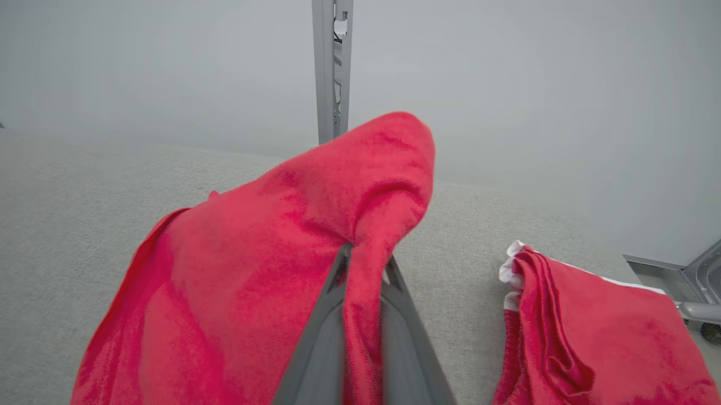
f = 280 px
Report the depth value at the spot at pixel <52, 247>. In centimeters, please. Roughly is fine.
23 cm
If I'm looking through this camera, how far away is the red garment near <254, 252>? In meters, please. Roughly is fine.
0.12 m
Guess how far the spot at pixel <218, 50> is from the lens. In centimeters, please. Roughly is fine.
55 cm
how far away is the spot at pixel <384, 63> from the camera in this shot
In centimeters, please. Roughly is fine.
53 cm
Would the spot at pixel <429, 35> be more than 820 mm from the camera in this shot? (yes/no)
No
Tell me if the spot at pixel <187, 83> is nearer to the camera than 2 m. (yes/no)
Yes
